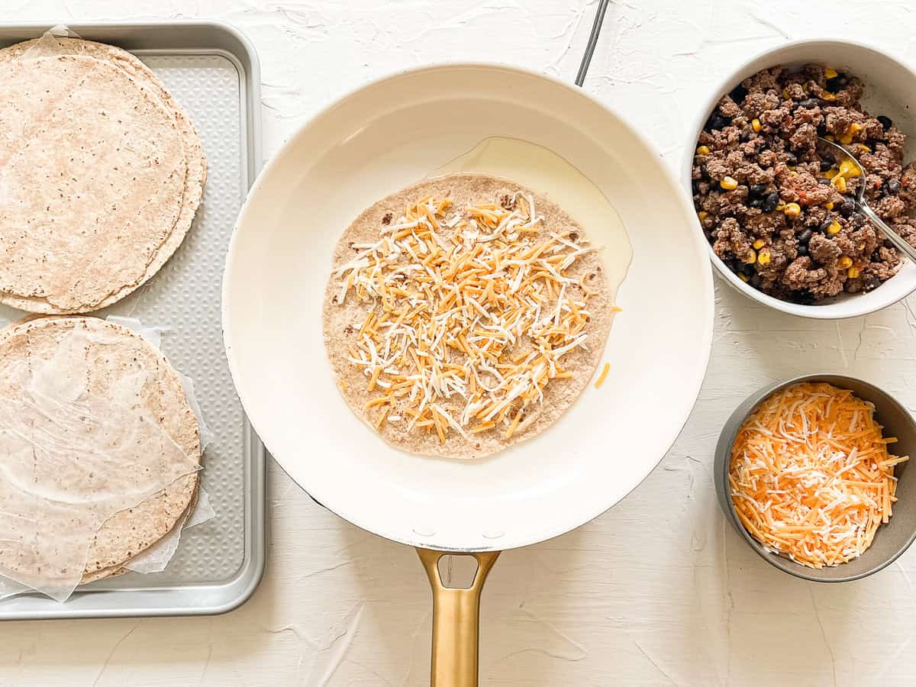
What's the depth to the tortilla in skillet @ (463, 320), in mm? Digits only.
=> 591
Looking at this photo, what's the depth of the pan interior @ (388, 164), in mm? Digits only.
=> 613
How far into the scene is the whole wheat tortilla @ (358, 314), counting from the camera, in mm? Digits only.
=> 605
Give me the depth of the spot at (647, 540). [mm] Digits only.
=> 644
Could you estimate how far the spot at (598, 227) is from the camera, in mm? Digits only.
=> 611
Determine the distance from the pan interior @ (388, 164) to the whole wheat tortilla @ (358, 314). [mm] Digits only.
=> 96
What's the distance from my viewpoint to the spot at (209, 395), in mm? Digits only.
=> 629
